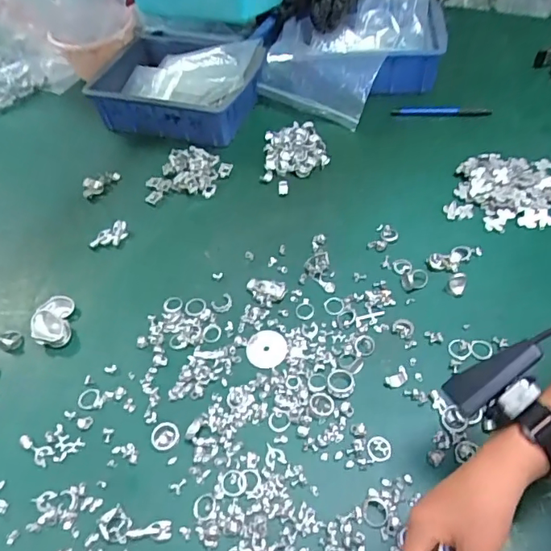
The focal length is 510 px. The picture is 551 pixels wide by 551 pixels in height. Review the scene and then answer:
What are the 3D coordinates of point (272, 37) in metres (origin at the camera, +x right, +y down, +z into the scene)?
(-0.005, -0.407, 0.864)

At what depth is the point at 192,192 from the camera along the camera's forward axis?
70.9cm

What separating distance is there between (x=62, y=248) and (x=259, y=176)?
28.5 cm

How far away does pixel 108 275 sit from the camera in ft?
2.053

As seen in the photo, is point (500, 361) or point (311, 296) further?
point (311, 296)

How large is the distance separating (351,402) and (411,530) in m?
0.143

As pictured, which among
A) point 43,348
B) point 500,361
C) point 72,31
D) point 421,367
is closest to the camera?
point 500,361

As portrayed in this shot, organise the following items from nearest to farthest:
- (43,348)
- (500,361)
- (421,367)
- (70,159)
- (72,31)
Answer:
(500,361), (421,367), (43,348), (70,159), (72,31)

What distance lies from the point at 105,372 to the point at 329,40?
68.3cm

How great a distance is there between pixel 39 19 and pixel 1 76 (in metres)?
0.128

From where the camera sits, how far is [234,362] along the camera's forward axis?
531 mm

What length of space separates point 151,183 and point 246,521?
0.473m

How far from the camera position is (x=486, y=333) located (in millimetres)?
519

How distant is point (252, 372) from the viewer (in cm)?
51.9

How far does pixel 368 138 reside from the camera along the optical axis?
76.0cm

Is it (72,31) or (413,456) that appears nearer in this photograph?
(413,456)

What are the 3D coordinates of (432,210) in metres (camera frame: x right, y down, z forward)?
(0.199, -0.082, 0.642)

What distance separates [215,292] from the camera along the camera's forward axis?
59.1cm

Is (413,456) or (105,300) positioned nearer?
(413,456)

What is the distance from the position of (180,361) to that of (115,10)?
700 mm

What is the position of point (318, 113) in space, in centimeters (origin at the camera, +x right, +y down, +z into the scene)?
(6.6, -24.7, 77.4)

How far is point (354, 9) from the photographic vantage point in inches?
34.22

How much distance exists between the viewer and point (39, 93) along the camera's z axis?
0.918m
